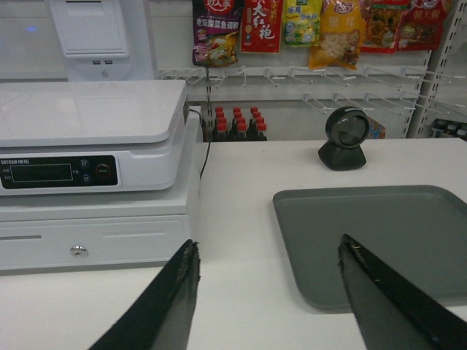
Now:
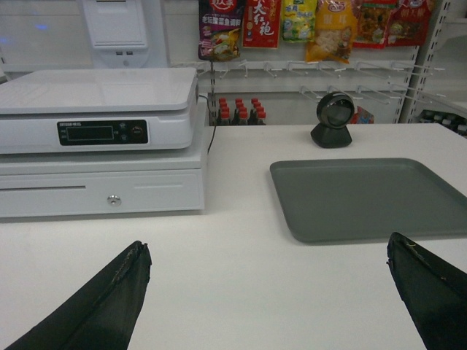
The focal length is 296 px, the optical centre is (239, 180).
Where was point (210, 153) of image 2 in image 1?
[203, 178]
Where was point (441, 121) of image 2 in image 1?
[456, 131]
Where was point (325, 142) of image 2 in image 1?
[335, 164]
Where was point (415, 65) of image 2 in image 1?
[427, 71]
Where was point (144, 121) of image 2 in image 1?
[112, 157]
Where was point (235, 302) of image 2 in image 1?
out of view
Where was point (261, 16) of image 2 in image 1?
[261, 18]
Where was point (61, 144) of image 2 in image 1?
[4, 186]
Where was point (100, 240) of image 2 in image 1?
[59, 306]
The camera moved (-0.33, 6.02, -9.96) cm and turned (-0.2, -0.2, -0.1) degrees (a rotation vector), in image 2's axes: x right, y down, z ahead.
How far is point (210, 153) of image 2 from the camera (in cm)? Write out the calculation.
Same point in image 1: (203, 178)
Lens distortion: small
Without the rotation = (203, 178) rotated by (0.2, 0.2, 0.1) degrees = (204, 177)
Disparity in y = 177 - 153 = 24 px
Pixels from centre = 177 - 180 = -3 px
Depth = (focal length * move down - pixels from centre * move ahead) / disparity = (296 * 6.02 - (-3) * (-9.96)) / 24 = (1781.92 - 29.88) / 24 = 1752.04 / 24 = 73.0 cm
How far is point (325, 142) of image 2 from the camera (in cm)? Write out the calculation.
Same point in image 1: (335, 164)
Lens distortion: small
Without the rotation = (335, 164) rotated by (0.2, 0.2, 0.1) degrees = (336, 163)
Disparity in y = 163 - 142 = 21 px
Pixels from centre = 163 - 180 = -17 px
Depth = (focal length * move down - pixels from centre * move ahead) / disparity = (296 * 6.02 - (-17) * (-9.96)) / 21 = (1781.92 - 169.32) / 21 = 1612.6 / 21 = 76.8 cm
